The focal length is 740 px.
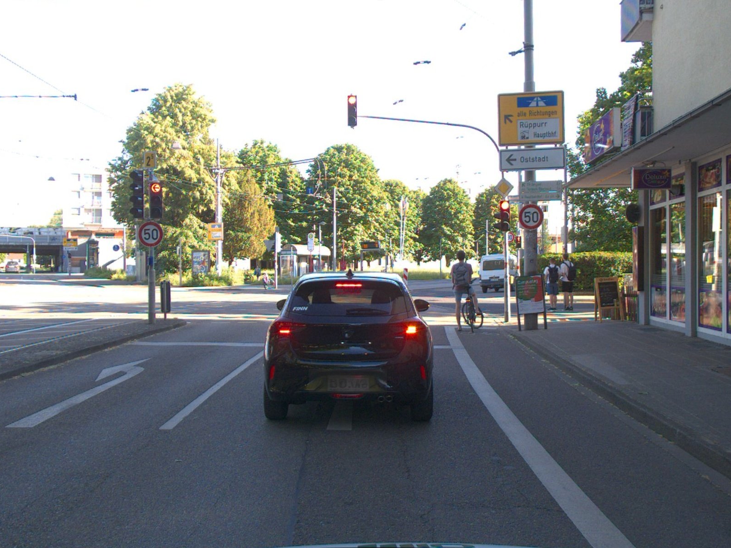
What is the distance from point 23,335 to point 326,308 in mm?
11481

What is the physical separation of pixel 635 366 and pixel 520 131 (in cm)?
865

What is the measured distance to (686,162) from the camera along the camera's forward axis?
14.0 meters

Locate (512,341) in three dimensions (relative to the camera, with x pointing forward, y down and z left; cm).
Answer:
(1525, 133, -305)

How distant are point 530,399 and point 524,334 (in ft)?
23.8

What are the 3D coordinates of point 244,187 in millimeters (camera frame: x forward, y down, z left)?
(63438, -7077, 10394)

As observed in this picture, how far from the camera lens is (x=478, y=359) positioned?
12.2 metres

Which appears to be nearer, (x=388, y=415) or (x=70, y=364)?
(x=388, y=415)

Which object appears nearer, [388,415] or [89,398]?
[388,415]

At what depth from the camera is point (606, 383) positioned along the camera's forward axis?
8.95 m

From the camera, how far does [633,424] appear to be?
7.31 m

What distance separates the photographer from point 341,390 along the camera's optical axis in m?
6.87

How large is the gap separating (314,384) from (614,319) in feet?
46.3

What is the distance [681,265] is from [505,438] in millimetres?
10096

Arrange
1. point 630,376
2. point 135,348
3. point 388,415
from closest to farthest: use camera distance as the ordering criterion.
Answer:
point 388,415, point 630,376, point 135,348

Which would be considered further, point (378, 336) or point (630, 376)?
point (630, 376)

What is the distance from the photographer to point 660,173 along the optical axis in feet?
45.1

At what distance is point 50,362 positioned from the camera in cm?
1089

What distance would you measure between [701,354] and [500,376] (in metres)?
3.20

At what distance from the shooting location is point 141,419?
23.9 ft

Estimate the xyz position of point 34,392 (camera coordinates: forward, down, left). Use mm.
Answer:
(8872, 1346, 3950)

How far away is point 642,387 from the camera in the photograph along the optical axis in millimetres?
8501

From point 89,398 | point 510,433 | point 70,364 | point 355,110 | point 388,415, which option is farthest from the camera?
point 355,110
